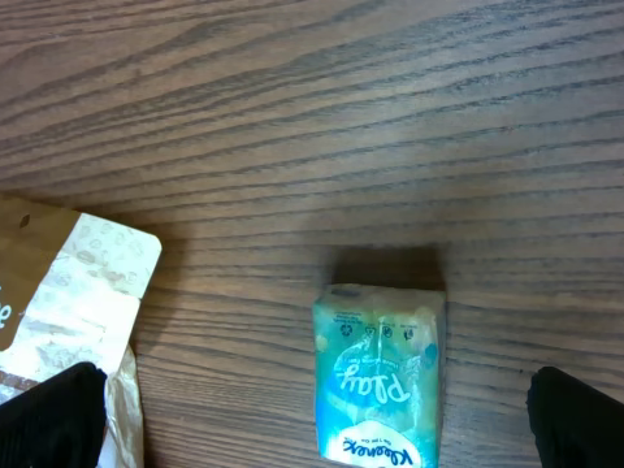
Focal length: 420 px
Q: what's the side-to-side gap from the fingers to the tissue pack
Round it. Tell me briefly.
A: It's 2 cm right.
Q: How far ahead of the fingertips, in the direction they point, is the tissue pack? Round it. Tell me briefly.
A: About 4 cm along the axis.
